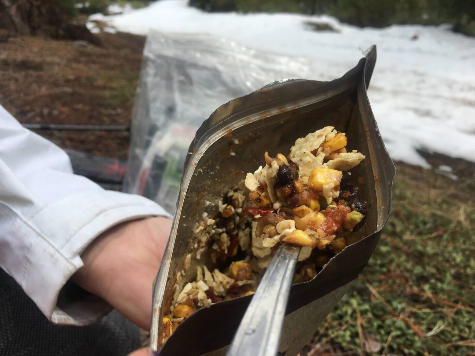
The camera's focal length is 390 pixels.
(1) Give an estimate of the overall length of the corn kernel seen at (324,178). Answer in inches. Answer in a sentence.
Solution: It's about 0.5 in long.
(2) Before I do anything, I need to know how wide the corn kernel seen at (324,178) is. Answer in inches. Tell me briefly.
Solution: Approximately 0.3 in.
(3) Which one is closer up, the crinkled plastic bag or the corn kernel seen at (324,178)? Answer in a sentence.
Solution: The corn kernel is closer to the camera.
